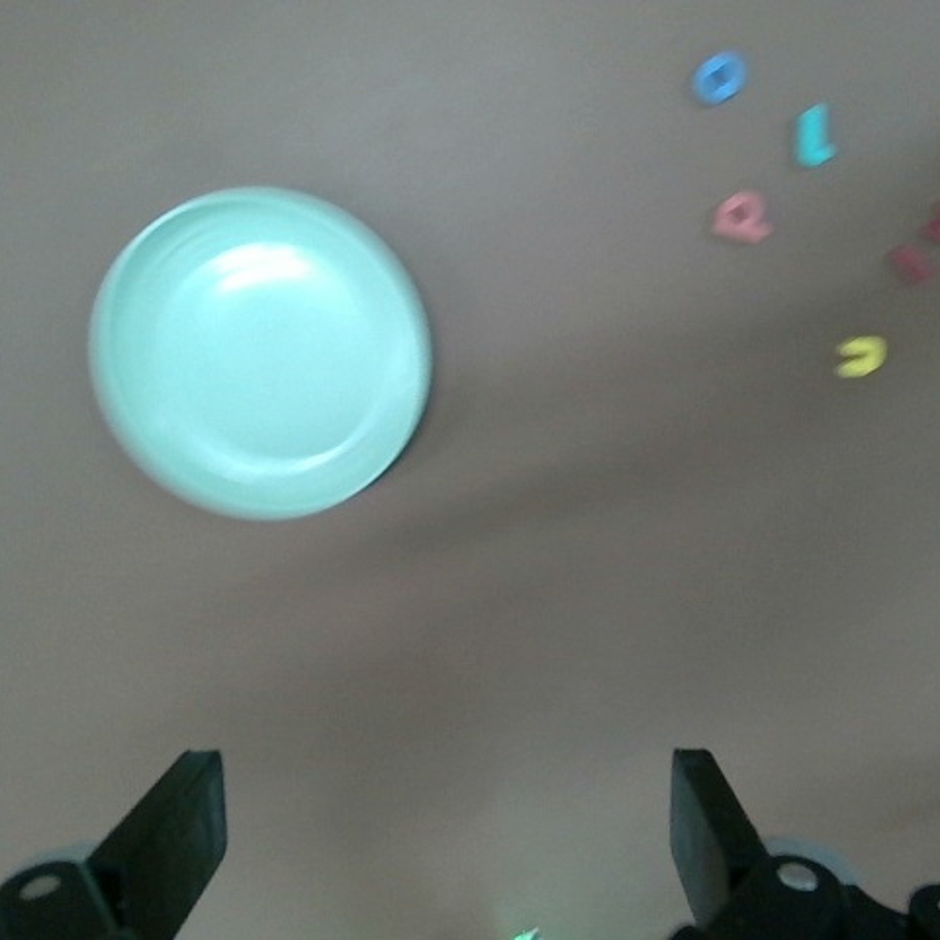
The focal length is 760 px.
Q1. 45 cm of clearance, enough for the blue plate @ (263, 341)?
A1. yes

